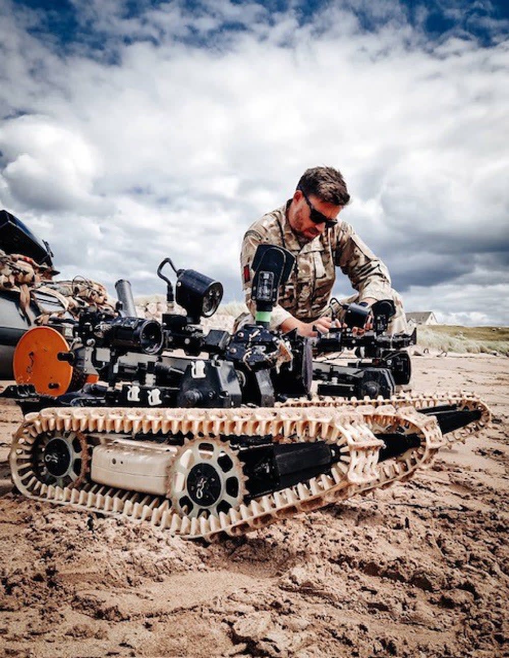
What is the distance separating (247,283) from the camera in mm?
5504

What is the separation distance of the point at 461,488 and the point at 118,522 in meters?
2.65

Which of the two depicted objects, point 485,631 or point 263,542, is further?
point 263,542

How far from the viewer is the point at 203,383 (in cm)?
290

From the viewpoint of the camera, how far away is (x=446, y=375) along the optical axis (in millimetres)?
12984

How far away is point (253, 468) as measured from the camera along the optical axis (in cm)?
263

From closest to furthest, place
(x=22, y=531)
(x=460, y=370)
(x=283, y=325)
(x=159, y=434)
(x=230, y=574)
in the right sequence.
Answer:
(x=230, y=574) < (x=22, y=531) < (x=159, y=434) < (x=283, y=325) < (x=460, y=370)

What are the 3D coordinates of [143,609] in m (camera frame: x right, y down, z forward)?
(-0.46, 1.17, 1.89)

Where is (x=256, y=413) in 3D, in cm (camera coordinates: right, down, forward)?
(1, 45, 242)

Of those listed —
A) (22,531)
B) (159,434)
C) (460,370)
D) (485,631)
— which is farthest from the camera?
(460,370)

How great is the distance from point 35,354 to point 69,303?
6.76ft

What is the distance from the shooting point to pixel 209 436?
105 inches

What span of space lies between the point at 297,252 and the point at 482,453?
3297mm

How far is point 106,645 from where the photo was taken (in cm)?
166

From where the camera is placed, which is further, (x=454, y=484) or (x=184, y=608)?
(x=454, y=484)

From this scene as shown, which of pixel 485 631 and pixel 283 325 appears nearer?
pixel 485 631

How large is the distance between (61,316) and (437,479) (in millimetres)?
6067

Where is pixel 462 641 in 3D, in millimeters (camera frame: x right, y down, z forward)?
(776, 1166, 1688)

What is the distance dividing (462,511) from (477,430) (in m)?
1.30

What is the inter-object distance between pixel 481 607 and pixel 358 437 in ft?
2.78

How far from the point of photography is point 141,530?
2566 millimetres

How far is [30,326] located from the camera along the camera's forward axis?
7.18 metres

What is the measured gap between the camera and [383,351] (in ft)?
17.4
